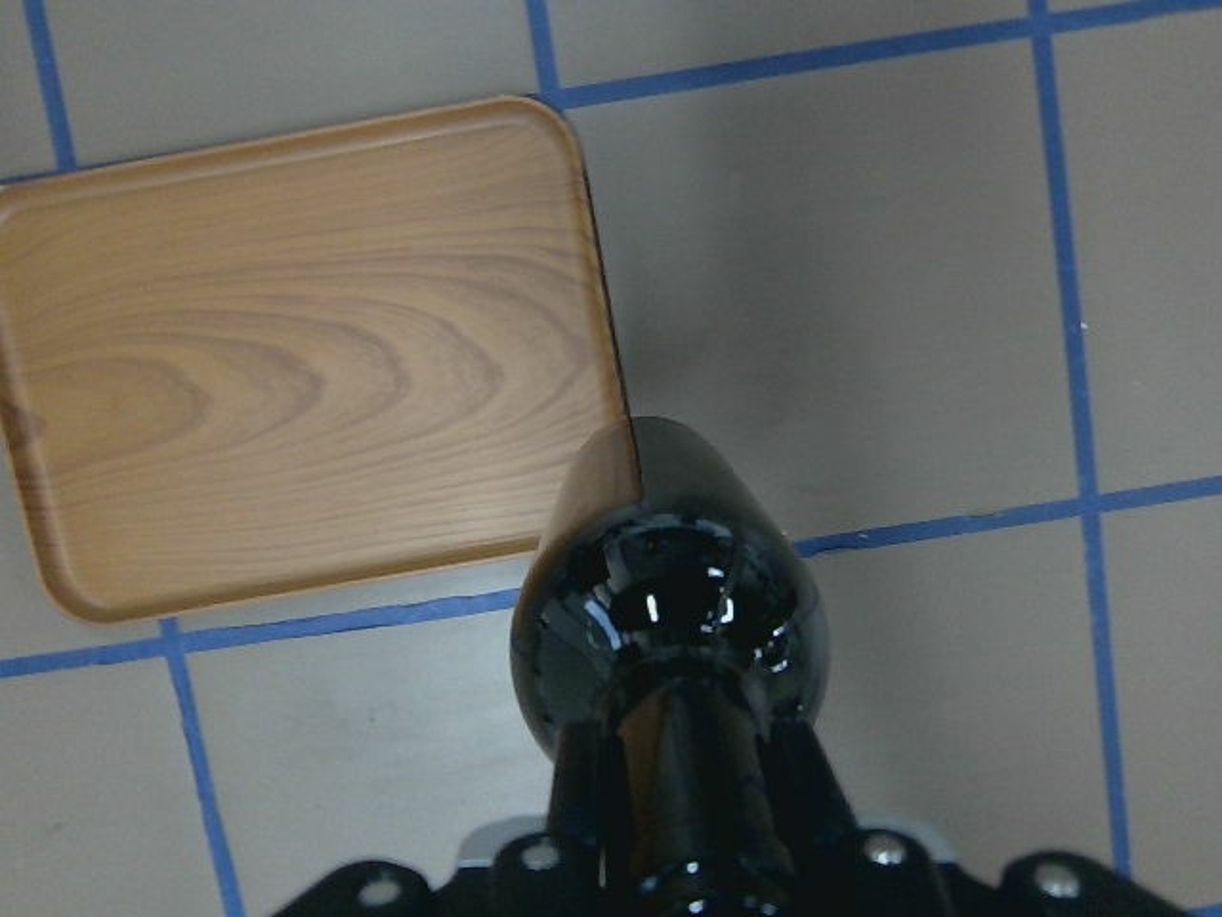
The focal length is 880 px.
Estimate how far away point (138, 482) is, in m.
0.451
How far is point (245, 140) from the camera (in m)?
0.433
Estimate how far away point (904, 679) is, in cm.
47.0
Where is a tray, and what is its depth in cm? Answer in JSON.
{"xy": [308, 362], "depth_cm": 44.4}
